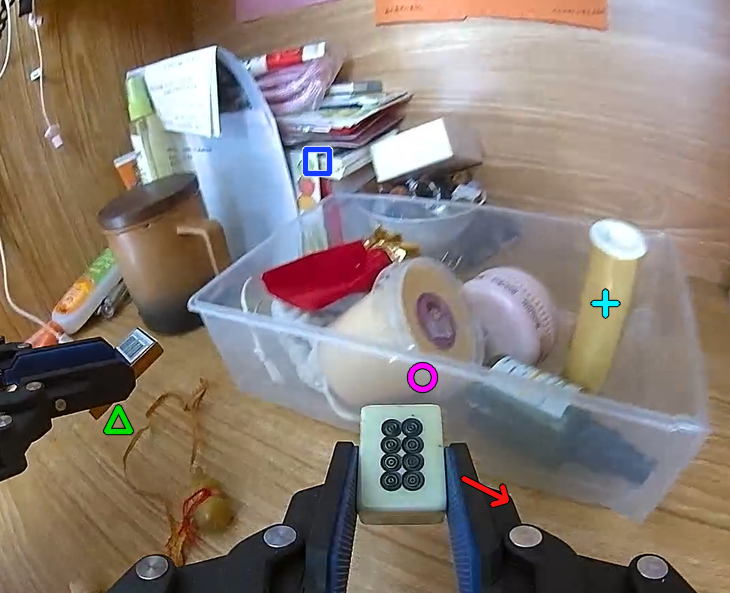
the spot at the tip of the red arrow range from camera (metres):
0.08
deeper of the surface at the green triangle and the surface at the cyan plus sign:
surface at the green triangle
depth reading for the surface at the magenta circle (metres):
0.17
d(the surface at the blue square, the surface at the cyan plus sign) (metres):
0.25
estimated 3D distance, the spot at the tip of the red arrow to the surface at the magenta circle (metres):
0.08
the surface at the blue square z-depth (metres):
0.33
